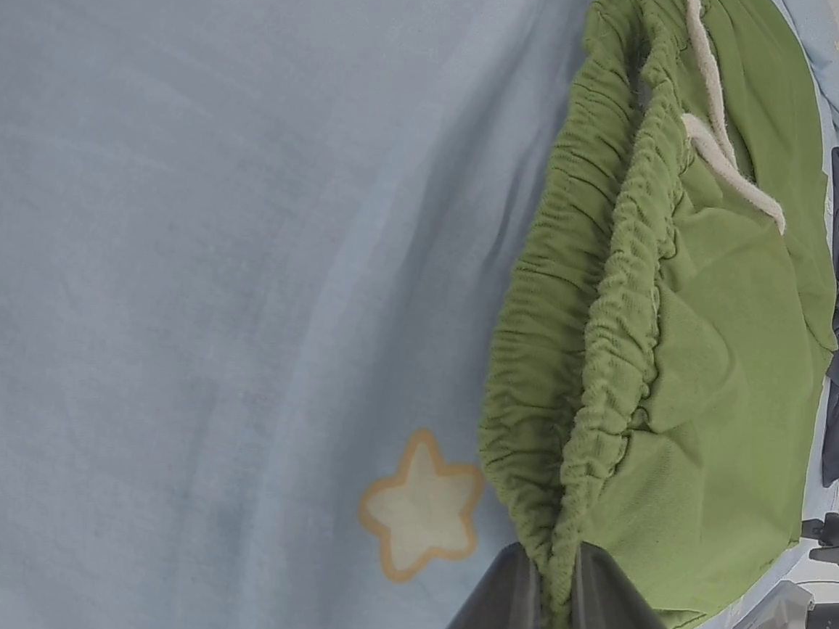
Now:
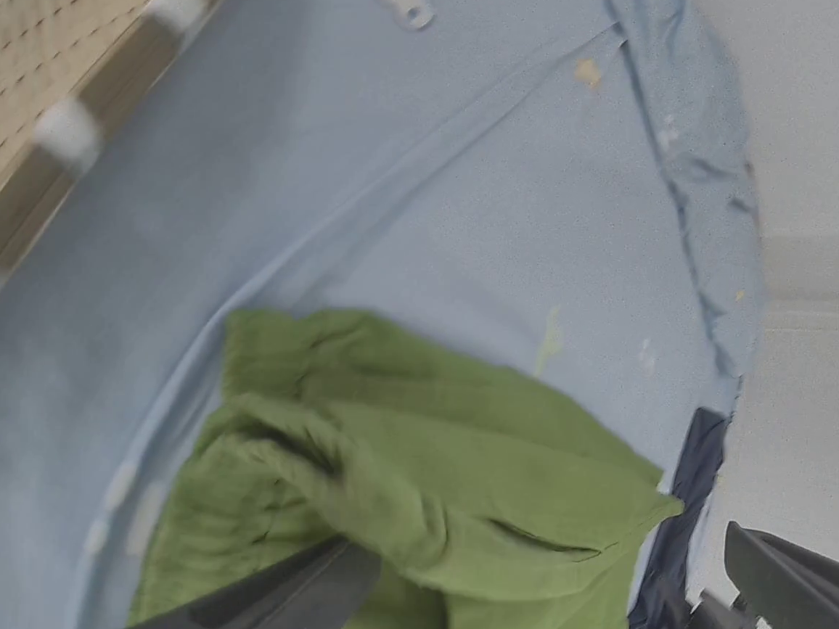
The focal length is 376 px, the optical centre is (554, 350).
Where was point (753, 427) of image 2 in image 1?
out of view
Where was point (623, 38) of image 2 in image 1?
out of view
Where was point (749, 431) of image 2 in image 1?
out of view
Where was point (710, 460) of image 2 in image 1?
out of view
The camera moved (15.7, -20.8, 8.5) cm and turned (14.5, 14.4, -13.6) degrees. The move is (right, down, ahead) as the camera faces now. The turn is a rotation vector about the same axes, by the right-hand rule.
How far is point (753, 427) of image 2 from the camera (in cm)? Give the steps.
Same point in image 1: out of view, so can't triangulate
Estimated depth ≈ 105.9 cm
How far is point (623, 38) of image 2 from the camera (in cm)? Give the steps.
Same point in image 1: out of view, so can't triangulate
Estimated depth ≈ 33.8 cm
